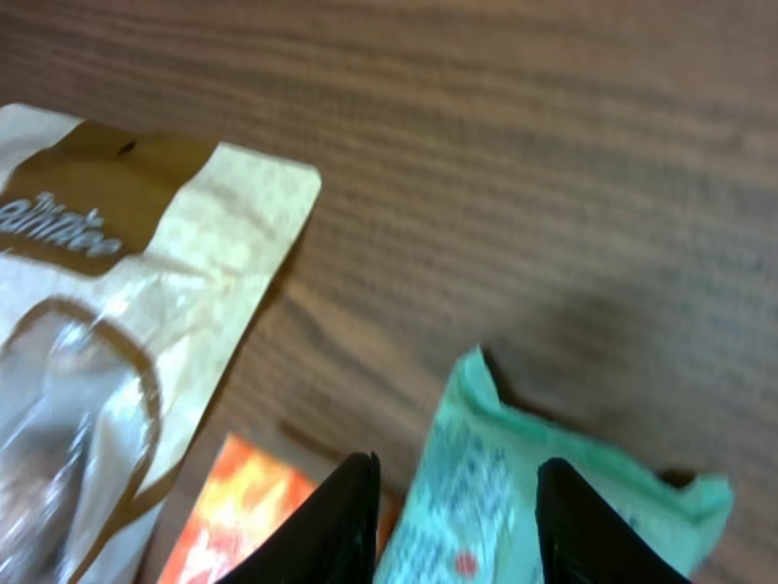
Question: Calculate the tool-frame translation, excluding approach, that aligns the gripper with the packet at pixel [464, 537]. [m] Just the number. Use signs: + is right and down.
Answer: (0.001, 0.039)

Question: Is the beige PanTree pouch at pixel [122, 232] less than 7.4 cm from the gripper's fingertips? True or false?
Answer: False.

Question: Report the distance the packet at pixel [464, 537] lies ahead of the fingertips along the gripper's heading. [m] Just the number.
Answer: 0.021

